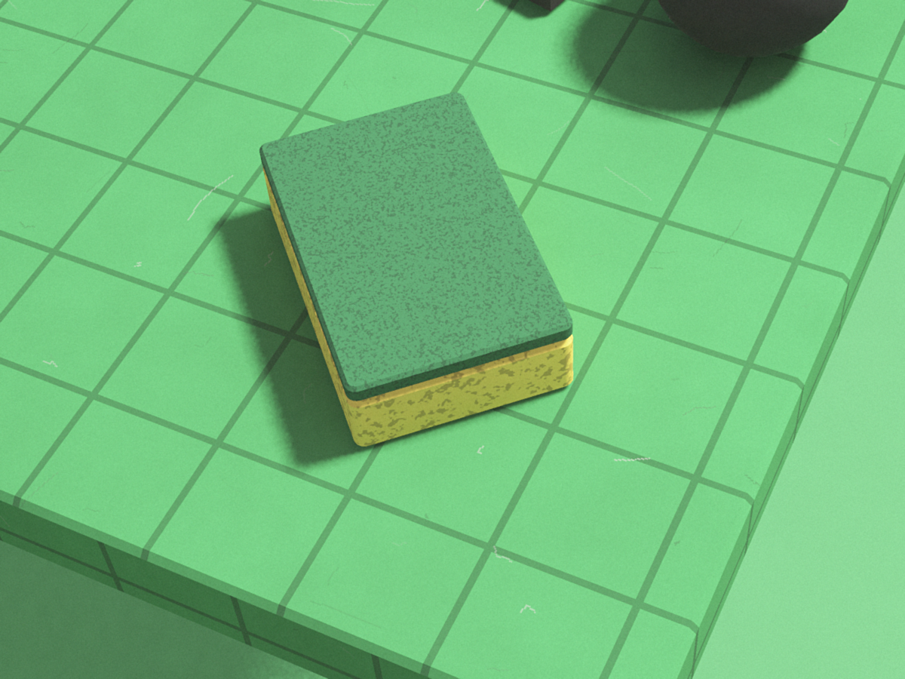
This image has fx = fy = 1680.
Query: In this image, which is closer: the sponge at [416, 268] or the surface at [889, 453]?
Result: The sponge at [416, 268].
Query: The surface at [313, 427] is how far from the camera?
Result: 456mm from the camera.
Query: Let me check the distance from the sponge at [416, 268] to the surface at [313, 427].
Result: Roughly 51mm.
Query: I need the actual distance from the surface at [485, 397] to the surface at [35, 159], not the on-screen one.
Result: About 175mm.
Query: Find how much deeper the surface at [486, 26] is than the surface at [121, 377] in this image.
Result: The surface at [486, 26] sits 82mm further back.
